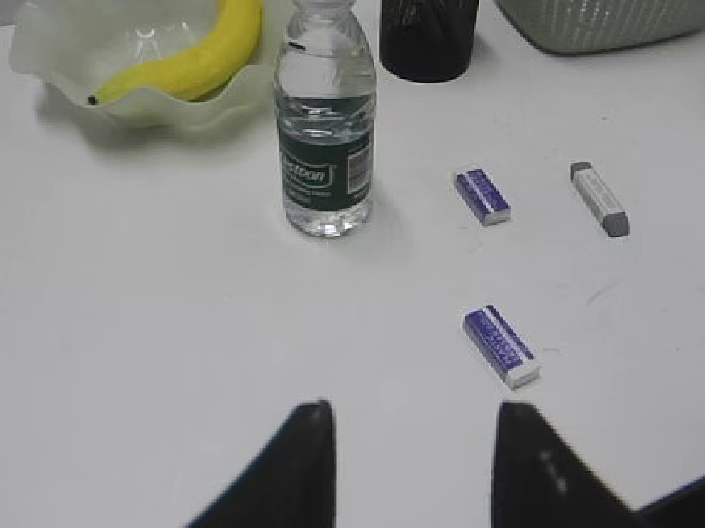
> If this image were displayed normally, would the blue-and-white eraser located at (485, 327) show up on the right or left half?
right
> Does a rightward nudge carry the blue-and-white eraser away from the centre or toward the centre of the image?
away from the centre
